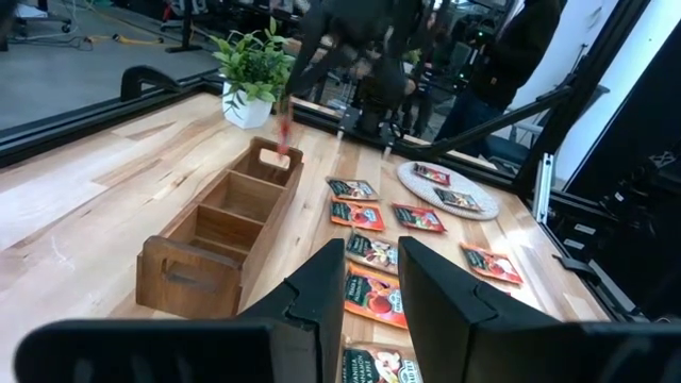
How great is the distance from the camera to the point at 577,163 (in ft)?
8.041

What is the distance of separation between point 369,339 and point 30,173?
0.382 metres

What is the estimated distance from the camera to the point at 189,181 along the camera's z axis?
43.1 centimetres

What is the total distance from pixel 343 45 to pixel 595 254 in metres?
0.788

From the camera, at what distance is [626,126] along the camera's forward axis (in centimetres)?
210.9

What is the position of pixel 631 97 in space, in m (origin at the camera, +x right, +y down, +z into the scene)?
(1.822, -0.619, 2.152)

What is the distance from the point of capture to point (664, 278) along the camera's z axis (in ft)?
5.922

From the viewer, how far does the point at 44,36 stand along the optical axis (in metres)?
3.090

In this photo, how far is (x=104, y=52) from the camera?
10.573 feet

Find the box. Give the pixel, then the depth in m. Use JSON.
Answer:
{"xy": [222, 230], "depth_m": 0.332}

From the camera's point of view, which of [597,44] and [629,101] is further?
[629,101]

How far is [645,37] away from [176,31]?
453.8 centimetres

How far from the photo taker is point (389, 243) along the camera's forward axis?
0.439 metres

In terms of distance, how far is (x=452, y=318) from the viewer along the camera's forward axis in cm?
6.6

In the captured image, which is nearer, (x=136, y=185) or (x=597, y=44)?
(x=136, y=185)

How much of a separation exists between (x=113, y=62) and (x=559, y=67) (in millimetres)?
4193

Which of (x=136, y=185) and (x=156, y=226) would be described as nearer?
(x=156, y=226)

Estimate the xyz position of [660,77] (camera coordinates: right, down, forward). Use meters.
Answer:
(1.872, -0.697, 2.014)
